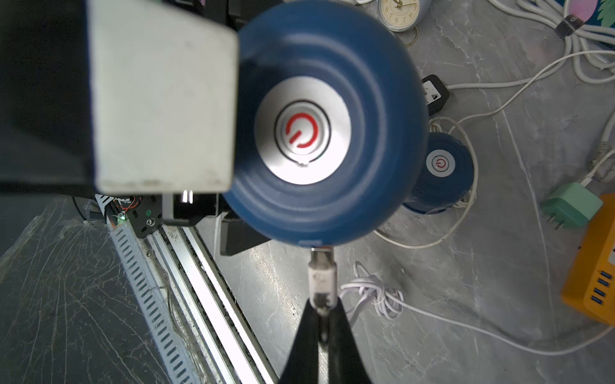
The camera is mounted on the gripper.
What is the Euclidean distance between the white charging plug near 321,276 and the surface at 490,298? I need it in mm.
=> 338mm or so.
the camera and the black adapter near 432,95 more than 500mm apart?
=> no
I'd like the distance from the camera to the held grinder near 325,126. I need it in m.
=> Roughly 0.066m from the viewpoint.
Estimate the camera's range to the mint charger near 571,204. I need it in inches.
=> Depth: 11.1in.
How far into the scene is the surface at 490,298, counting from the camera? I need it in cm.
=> The camera is 29.5cm from the surface at 490,298.
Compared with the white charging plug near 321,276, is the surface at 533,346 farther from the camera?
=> yes
